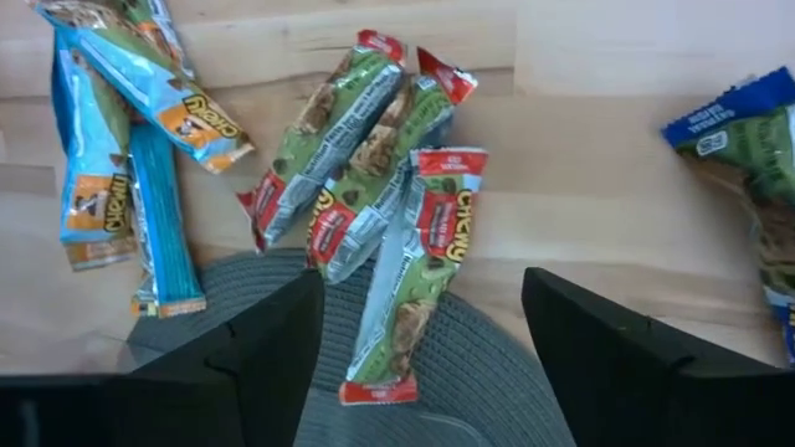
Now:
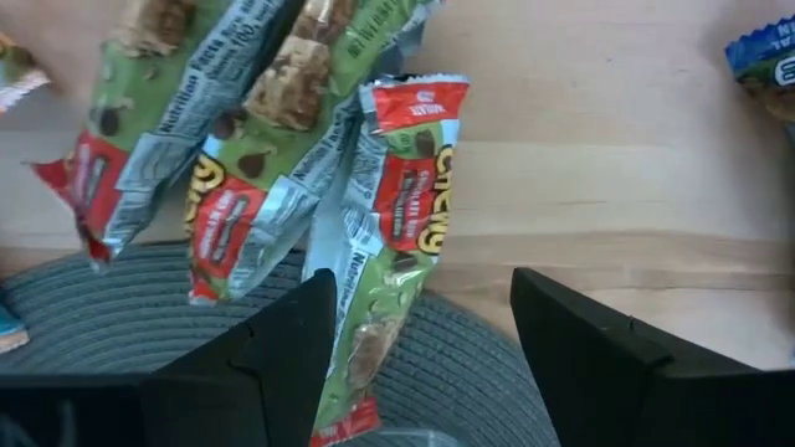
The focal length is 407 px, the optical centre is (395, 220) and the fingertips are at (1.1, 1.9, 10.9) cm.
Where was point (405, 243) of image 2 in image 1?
[437, 250]
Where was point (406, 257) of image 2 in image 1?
[437, 260]
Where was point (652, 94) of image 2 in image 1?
[618, 162]
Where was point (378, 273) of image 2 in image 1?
[418, 270]
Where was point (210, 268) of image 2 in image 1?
[318, 256]
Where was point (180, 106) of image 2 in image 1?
[316, 160]
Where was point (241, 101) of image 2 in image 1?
[348, 159]
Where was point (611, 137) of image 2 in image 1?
[590, 191]
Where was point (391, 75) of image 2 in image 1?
[432, 145]
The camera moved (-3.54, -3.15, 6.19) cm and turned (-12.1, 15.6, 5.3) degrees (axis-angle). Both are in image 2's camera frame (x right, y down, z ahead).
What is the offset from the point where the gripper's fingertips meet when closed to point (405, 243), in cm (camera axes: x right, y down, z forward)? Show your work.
In image 1: (437, 250)
Lens distortion: small
Without the rotation = (437, 250) rotated by (12.1, -15.6, -5.3) degrees = (324, 164)
Disparity in x = 324 - 405 = -81 px
Pixels from centre = 324 - 395 = -71 px
Depth = (focal length * move right - pixels from centre * move ahead) / disparity = (407 * (-3.54) - (-71) * 6.19) / (-81) = (-1440.78 - (-439.49)) / (-81) = -1001.29 / (-81) = 12.4 cm
Right of the camera = (x - centre x) * depth / focal length = (405 - 395) * 12.4 / 407 = 0.3 cm
Down from the camera = (y - centre y) * depth / focal length = (243 - 220) * 12.4 / 407 = 0.7 cm
Offset = (right, down, depth) - fingertips = (0.3, 0.7, 12.4) - (1.1, 1.9, 10.9) = (-0.8, -1.2, 1.5) cm
If I closed now, would that point be between the fingertips? no
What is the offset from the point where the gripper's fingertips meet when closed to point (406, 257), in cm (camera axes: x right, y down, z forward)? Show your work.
In image 1: (437, 260)
Lens distortion: small
Without the rotation = (437, 260) rotated by (12.1, -15.6, -5.3) degrees = (325, 174)
Disparity in y = 174 - 257 = -83 px
Pixels from centre = 174 - 220 = -46 px
Depth = (focal length * move down - pixels from centre * move ahead) / disparity = (407 * (-3.15) - (-46) * 6.19) / (-83) = (-1282.05 - (-284.74)) / (-83) = -997.31 / (-83) = 12.0 cm
Right of the camera = (x - centre x) * depth / focal length = (406 - 395) * 12.0 / 407 = 0.3 cm
Down from the camera = (y - centre y) * depth / focal length = (257 - 220) * 12.0 / 407 = 1.1 cm
Offset = (right, down, depth) - fingertips = (0.3, 1.1, 12.0) - (1.1, 1.9, 10.9) = (-0.8, -0.8, 1.1) cm
If I closed now, would that point be between the fingertips? maybe
